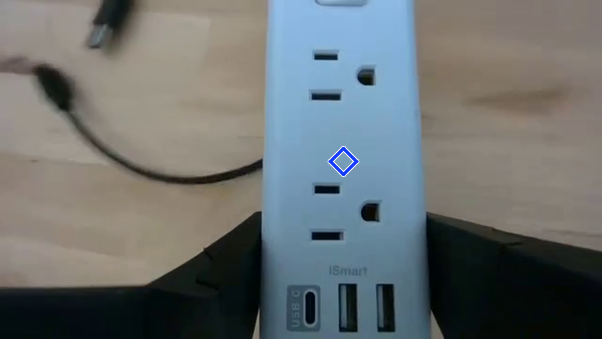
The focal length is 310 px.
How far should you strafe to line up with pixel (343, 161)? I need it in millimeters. About 1 mm to the right.
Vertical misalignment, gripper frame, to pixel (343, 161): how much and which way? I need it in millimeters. Pixel (343, 161) is 29 mm up.
